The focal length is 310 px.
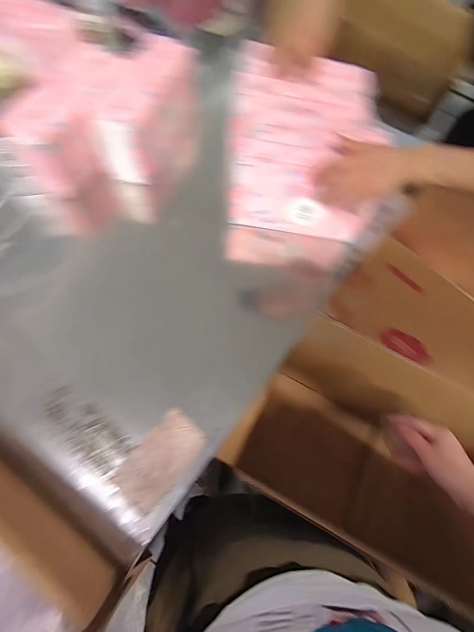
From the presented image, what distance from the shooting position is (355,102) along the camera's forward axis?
0.576m

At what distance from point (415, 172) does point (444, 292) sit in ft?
0.779

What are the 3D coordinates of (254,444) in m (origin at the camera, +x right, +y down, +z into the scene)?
(0.044, 0.316, 0.758)

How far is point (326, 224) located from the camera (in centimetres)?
57.1

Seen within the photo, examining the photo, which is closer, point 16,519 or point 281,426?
point 16,519

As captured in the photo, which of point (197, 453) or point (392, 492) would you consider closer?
point (197, 453)

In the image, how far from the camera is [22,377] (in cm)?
50.2

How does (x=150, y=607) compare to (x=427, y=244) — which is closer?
(x=150, y=607)

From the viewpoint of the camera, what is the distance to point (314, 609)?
24.1 cm

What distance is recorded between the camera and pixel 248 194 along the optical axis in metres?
0.548

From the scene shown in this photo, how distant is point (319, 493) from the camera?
74.6cm

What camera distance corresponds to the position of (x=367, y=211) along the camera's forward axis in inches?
20.92

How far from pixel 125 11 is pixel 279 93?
175.3 centimetres

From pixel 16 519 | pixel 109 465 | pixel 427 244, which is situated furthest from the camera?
pixel 427 244

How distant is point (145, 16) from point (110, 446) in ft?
6.817

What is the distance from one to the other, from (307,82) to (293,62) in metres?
0.046

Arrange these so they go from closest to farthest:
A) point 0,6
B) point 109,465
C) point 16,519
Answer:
point 16,519, point 109,465, point 0,6

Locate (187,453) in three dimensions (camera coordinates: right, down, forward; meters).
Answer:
(-0.072, 0.201, 0.454)

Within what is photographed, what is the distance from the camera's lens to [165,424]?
0.471 meters

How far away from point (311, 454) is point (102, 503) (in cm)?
51.6

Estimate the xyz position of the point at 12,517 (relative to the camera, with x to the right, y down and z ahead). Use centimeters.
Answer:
(-23.8, 21.3, 33.6)

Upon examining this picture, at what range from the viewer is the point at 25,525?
1.112 ft

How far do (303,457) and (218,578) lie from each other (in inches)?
17.41
